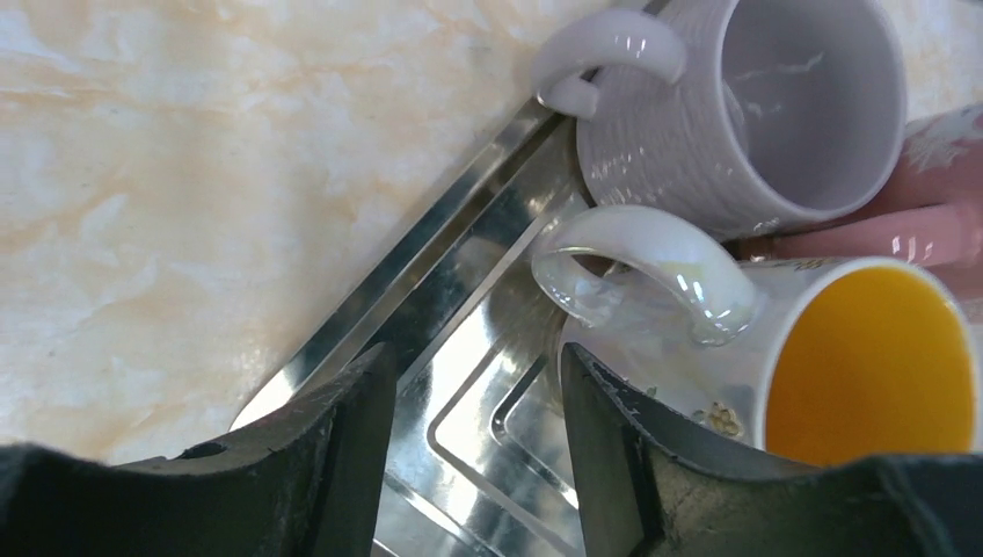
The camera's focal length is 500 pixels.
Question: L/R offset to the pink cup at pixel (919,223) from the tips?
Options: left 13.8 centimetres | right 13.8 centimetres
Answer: right 13.8 centimetres

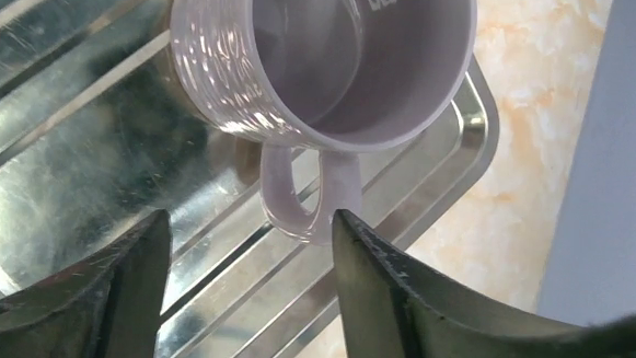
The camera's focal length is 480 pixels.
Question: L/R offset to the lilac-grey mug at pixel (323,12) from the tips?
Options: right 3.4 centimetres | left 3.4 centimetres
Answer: right 3.4 centimetres

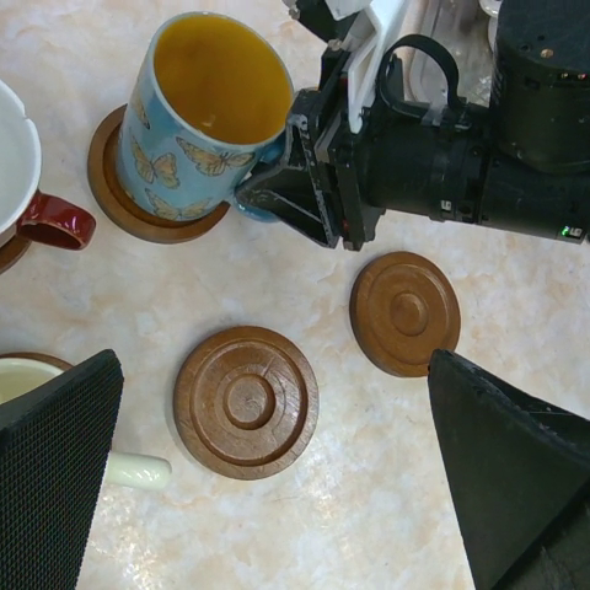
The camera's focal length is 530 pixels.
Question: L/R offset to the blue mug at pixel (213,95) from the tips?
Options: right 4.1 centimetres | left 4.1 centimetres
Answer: left 4.1 centimetres

